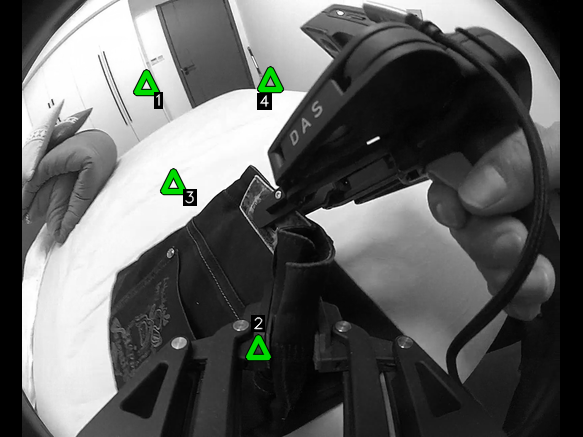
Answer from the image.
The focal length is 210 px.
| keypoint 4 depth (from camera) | 211.6 cm |
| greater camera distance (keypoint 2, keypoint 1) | keypoint 1 |
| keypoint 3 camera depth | 45.2 cm |
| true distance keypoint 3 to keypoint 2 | 50.3 cm |
